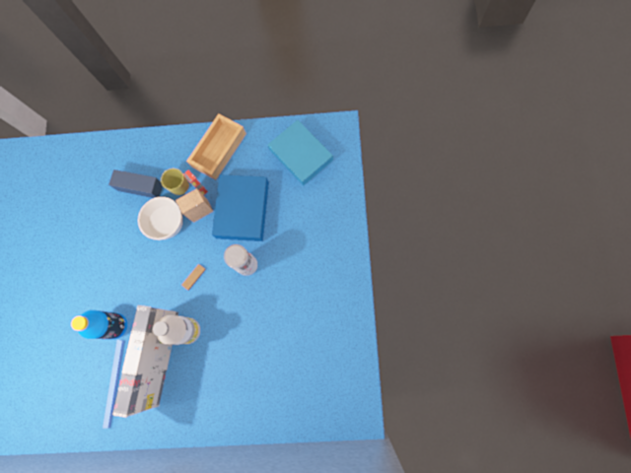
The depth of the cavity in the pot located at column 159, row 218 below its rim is 3.8cm.
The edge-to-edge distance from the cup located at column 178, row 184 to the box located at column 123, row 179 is 1.7cm.
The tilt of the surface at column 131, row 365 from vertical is 89°.
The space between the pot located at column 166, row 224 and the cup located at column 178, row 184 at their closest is 2.1cm.
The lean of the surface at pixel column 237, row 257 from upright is 89°.
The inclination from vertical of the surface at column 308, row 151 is 90°.
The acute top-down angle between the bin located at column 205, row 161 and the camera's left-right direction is 60°.
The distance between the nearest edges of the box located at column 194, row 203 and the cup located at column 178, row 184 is 4.3cm.
